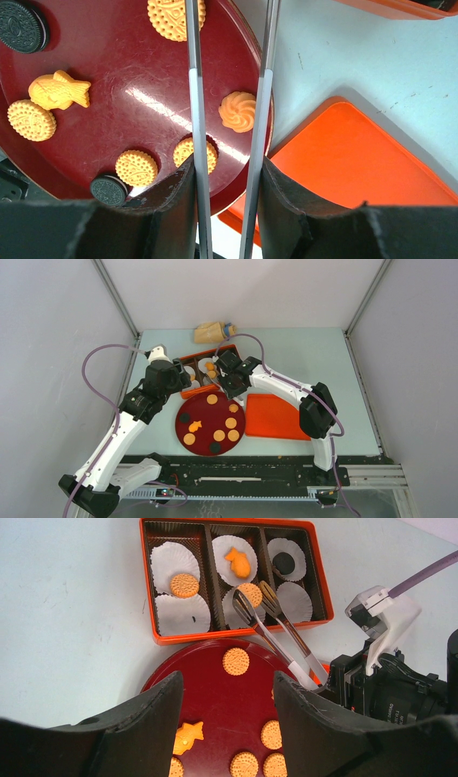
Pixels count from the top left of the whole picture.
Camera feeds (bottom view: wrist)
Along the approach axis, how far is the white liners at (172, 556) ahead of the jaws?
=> 298 millimeters
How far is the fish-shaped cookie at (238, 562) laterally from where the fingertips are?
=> right 18 millimeters
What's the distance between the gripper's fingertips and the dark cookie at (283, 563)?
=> 380 millimeters
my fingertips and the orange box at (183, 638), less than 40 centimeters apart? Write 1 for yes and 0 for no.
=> 1
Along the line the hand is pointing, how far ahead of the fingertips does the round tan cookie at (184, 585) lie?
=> 245 millimeters
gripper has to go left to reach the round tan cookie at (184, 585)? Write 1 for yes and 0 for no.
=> 1
